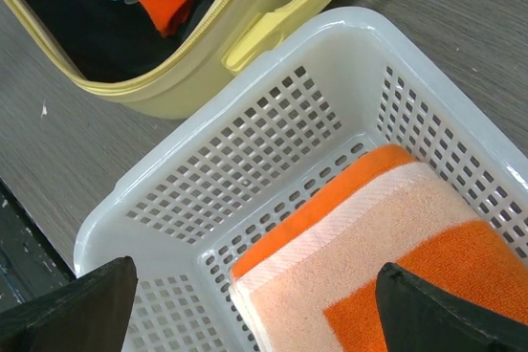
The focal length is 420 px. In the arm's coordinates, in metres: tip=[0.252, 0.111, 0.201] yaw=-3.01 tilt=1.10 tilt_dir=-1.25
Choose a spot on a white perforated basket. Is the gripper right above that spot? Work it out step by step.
White perforated basket: pixel (341, 94)
Where the gripper would land: (329, 284)
Offset right in the image ≈ 0.014 m
Offset up in the image ≈ 0.131 m
Image right, in the arm's axes = (cos(yaw), sin(yaw)) = (cos(-3.01), sin(-3.01)) = (-0.991, -0.131)
Image up, in the arm's axes = (-sin(yaw), cos(yaw)) = (0.131, -0.991)
Move = offset right × image right + offset up × image up = 0.014 × (-0.991, -0.131) + 0.131 × (0.131, -0.991) = (0.003, -0.132) m
Goal = tip + move = (0.252, 0.111) + (0.003, -0.132) = (0.255, -0.021) m
Length of the move = √(0.003² + (-0.132)²) = 0.132 m
Lined up (within 0.02 m)? 0.132 ≥ 0.02, so no
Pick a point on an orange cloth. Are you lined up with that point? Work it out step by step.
Orange cloth: pixel (166, 15)
Where the gripper would land: (329, 284)
Offset right in the image ≈ -0.144 m
Offset up in the image ≈ 0.247 m
Image right, in the arm's axes = (cos(yaw), sin(yaw)) = (cos(-3.01), sin(-3.01)) = (-0.991, -0.131)
Image up, in the arm's axes = (-sin(yaw), cos(yaw)) = (0.131, -0.991)
Move = offset right × image right + offset up × image up = -0.144 × (-0.991, -0.131) + 0.247 × (0.131, -0.991) = (0.175, -0.226) m
Goal = tip + move = (0.252, 0.111) + (0.175, -0.226) = (0.427, -0.115) m
Length of the move = √(0.175² + (-0.226)²) = 0.286 m
Lined up (within 0.02 m)? 0.286 ≥ 0.02, so no
